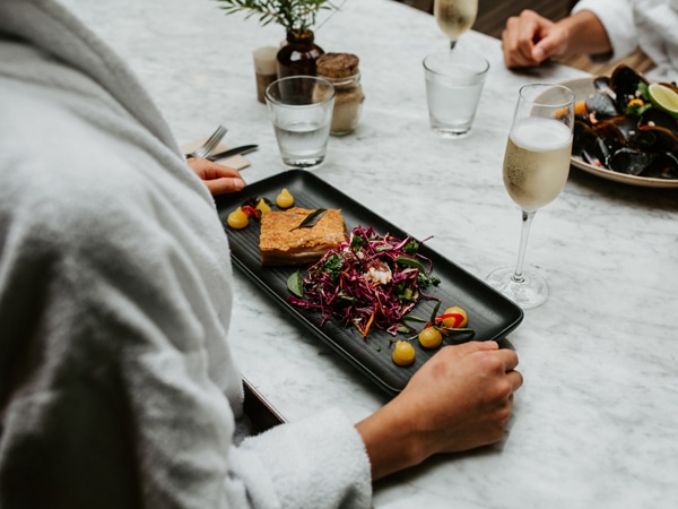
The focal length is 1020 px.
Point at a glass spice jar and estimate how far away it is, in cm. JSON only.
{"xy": [344, 89], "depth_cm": 121.3}
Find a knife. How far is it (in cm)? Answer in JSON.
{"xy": [233, 152], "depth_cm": 121.4}
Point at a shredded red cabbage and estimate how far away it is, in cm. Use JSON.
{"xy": [367, 282], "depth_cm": 96.8}
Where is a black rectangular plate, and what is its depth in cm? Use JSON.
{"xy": [337, 335], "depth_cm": 95.0}
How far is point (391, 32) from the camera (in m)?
1.500
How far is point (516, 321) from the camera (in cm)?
94.4
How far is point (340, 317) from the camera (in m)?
0.964
